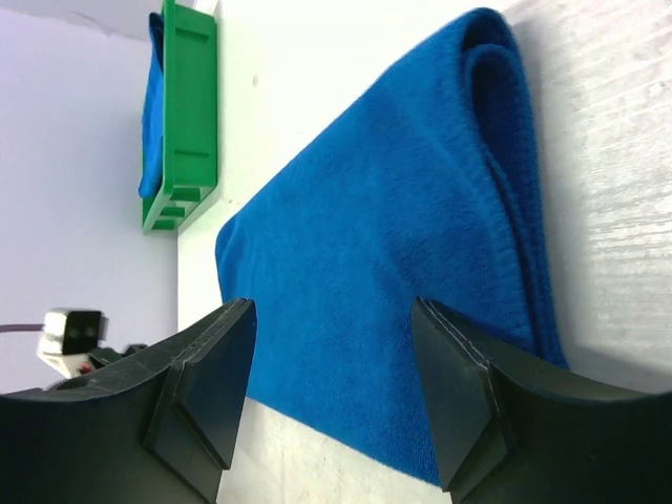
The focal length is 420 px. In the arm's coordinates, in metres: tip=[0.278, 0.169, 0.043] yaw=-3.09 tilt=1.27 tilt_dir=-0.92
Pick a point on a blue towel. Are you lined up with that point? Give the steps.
Blue towel: pixel (412, 200)
Spot straight below the gripper: (391, 299)
Offset right in the picture ≈ 0.018 m
Offset up in the picture ≈ 0.037 m
Picture right, in the arm's axes = (cos(yaw), sin(yaw)) = (cos(-3.09), sin(-3.09)) = (-0.999, -0.052)
Picture up, in the arm's axes = (-sin(yaw), cos(yaw)) = (0.052, -0.999)
Move = offset right × picture right + offset up × picture up = 0.018 × (-0.999, -0.052) + 0.037 × (0.052, -0.999) = (-0.016, -0.038) m
New position = tip + move = (0.278, 0.169) + (-0.016, -0.038) = (0.262, 0.131) m
Distance to move = √((-0.016)² + (-0.038)²) = 0.041 m
Lined up (within 0.02 m)? 0.041 ≥ 0.02, so no
